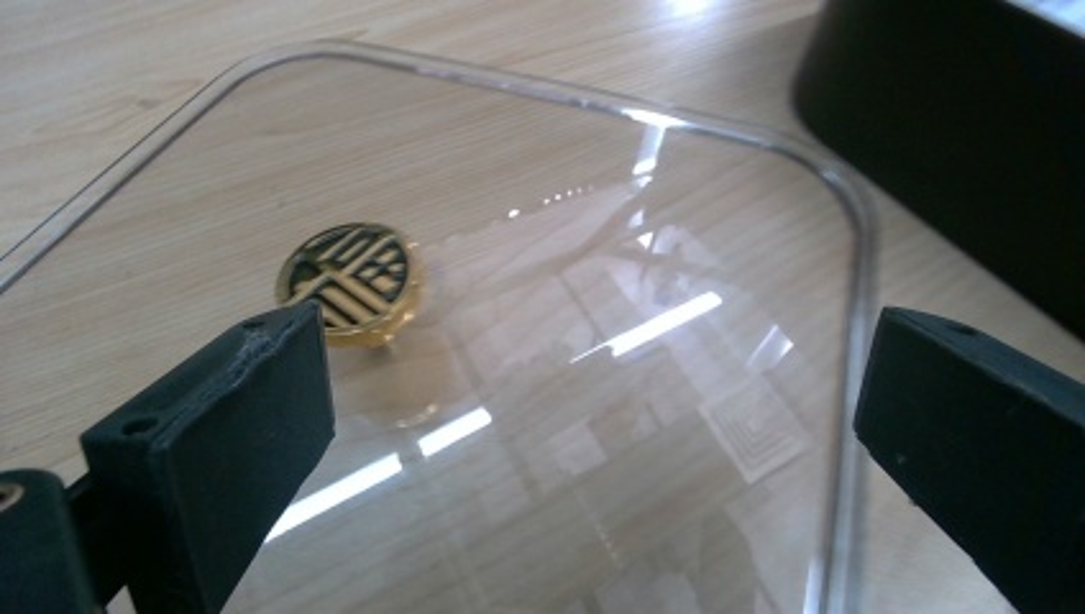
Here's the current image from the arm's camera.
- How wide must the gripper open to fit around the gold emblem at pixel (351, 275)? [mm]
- 33 mm
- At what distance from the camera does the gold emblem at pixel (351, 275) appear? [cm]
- 12.9 cm
